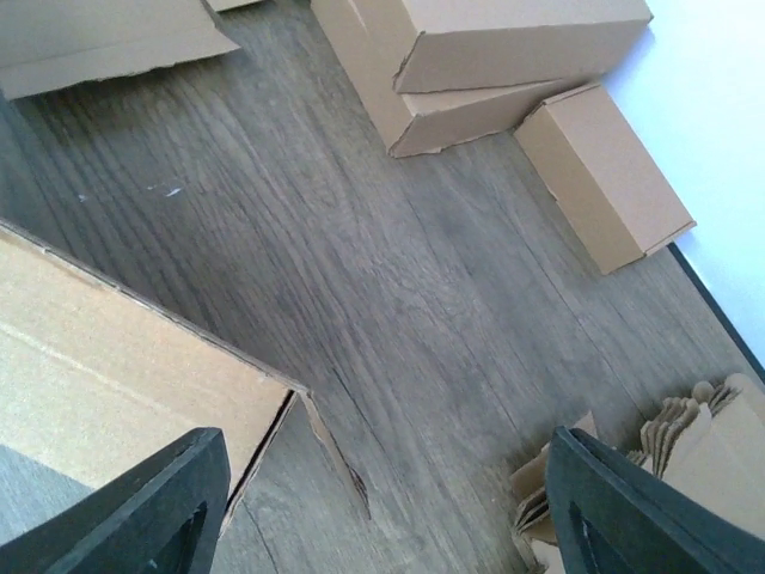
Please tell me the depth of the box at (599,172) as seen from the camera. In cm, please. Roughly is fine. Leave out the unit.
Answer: 45
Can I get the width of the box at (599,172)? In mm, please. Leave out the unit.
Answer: 105
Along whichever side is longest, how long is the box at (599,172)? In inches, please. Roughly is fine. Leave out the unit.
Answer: 7
